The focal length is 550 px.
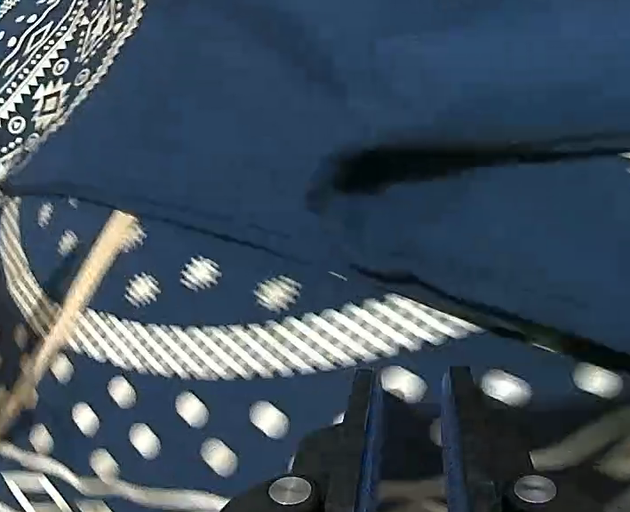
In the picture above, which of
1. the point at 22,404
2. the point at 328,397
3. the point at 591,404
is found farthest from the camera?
the point at 22,404

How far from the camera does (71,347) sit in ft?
0.598

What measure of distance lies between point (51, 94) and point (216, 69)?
14.8 centimetres

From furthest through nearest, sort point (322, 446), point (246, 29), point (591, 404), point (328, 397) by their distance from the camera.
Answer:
point (246, 29), point (328, 397), point (591, 404), point (322, 446)

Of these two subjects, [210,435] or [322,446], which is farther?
[210,435]

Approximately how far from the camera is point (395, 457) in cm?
13.3

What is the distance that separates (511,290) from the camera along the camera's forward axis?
0.442 ft

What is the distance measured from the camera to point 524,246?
13.6 centimetres

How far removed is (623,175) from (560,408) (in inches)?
2.56

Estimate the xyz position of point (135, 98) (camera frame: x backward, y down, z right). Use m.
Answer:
(-0.244, -0.073, -0.088)

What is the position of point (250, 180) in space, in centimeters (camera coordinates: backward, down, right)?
(-18.8, -2.6, -2.3)

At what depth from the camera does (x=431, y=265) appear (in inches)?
5.82

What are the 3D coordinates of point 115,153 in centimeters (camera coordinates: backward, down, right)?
(-22.8, -4.4, -9.0)

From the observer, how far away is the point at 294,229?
0.174 metres

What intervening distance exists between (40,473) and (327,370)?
10.3 centimetres

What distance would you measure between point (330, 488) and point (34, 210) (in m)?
0.221

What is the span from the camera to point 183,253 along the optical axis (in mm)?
186

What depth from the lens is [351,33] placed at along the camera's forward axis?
19.2 cm

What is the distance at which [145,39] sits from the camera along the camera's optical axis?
0.866 ft

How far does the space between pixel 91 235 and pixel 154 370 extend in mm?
71

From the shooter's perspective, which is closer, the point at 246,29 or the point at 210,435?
the point at 210,435

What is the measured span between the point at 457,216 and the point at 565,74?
2.03 inches

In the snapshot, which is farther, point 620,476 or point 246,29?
point 246,29
